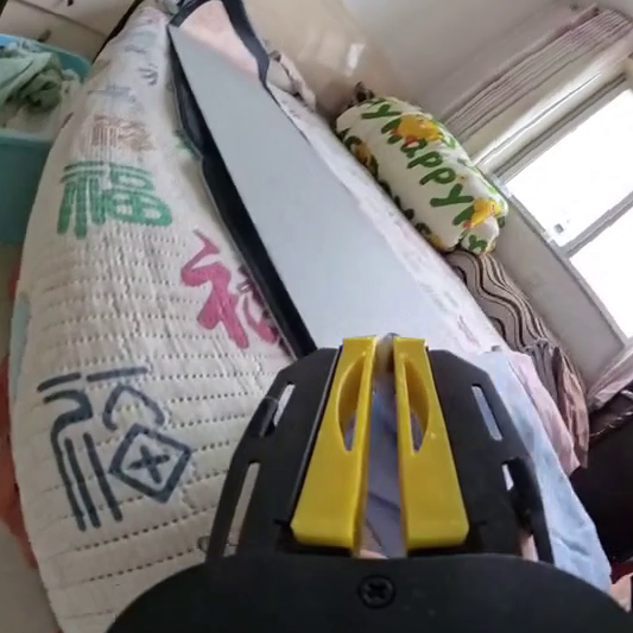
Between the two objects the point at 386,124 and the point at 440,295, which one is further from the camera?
the point at 386,124

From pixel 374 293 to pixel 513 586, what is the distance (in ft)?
1.34

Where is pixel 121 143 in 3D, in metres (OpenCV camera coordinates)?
(-0.215, -0.181, 0.302)

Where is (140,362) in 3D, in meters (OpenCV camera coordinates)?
(-0.098, 0.024, 0.173)

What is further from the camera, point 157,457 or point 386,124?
point 386,124

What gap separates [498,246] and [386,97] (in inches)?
45.38

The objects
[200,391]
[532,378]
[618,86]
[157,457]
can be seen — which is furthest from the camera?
[618,86]

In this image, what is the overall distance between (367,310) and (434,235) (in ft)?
4.60

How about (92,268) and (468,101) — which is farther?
(468,101)

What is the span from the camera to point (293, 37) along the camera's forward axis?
1576 mm

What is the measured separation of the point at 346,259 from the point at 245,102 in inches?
22.20

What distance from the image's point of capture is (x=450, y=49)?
194.6cm

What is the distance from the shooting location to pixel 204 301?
0.24 m

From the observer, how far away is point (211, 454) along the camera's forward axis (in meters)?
0.16

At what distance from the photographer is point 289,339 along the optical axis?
0.27 meters

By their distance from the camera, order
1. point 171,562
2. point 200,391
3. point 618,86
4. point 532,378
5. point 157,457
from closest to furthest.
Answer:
1. point 171,562
2. point 157,457
3. point 200,391
4. point 532,378
5. point 618,86

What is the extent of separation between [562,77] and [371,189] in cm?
186.3

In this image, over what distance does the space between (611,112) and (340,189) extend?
2.59 m

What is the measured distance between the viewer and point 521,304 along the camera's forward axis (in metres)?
1.54

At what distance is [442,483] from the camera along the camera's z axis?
0.212ft

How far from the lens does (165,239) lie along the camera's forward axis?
0.814 ft

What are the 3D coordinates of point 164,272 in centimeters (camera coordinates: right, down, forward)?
(-10.9, -3.1, 22.7)

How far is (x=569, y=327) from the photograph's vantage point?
157.8 cm
